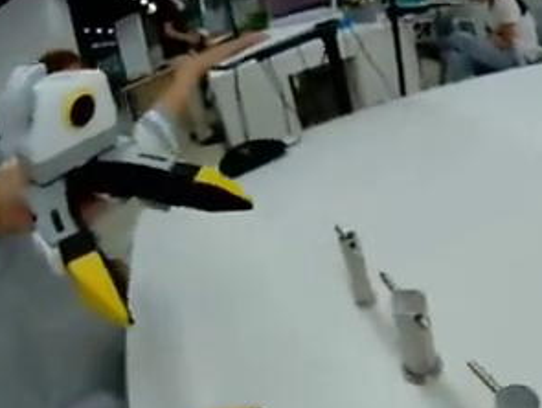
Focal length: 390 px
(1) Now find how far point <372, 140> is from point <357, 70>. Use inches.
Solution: 66.3
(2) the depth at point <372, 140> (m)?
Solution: 0.556
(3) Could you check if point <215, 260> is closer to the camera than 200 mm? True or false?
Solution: False
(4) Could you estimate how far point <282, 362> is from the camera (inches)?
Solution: 10.4
